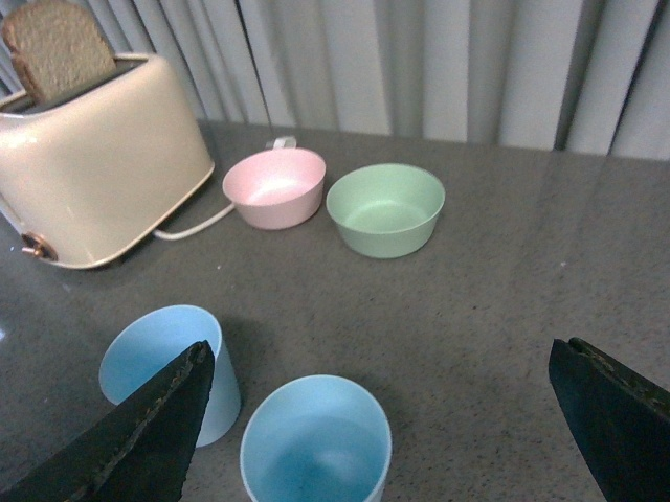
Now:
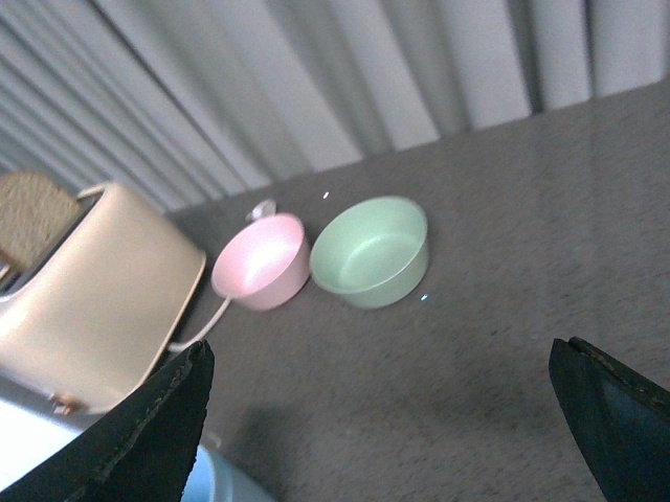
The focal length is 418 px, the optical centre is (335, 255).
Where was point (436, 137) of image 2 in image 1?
[464, 139]
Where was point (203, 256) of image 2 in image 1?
[213, 164]
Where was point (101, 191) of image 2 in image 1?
[143, 60]
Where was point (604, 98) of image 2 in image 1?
[617, 158]
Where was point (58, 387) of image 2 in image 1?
[36, 224]
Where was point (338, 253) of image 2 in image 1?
[350, 201]
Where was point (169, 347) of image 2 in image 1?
[155, 232]
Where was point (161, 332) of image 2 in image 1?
[155, 212]
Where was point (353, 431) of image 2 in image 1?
[324, 350]
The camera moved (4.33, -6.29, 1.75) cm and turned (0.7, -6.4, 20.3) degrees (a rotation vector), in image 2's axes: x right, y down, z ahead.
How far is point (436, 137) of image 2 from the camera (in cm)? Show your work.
Match in image 1: (464, 139)
Lens distortion: small
Corrected for the turn = (464, 139) rotated by (-0.7, 6.4, -20.3) degrees = (466, 93)
Disparity in y = 93 − 137 = -44 px
Pixels from centre = 93 − 255 = -162 px
Depth = (focal length × move down − pixels from centre × move ahead) / disparity = (418 × (-6.29) − (-162) × 1.75) / (-44) = (-2629.22 − (-283.5)) / (-44) = -2345.72 / (-44) = 53.3 cm
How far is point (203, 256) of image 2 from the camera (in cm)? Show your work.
Match in image 1: (213, 164)
Lens distortion: small
Corrected for the turn = (213, 164) rotated by (-0.7, 6.4, -20.3) degrees = (239, 210)
Disparity in y = 210 − 256 = -46 px
Pixels from centre = 210 − 255 = -45 px
Depth = (focal length × move down − pixels from centre × move ahead) / disparity = (418 × (-6.29) − (-45) × 1.75) / (-46) = (-2629.22 − (-78.75)) / (-46) = -2550.47 / (-46) = 55.4 cm
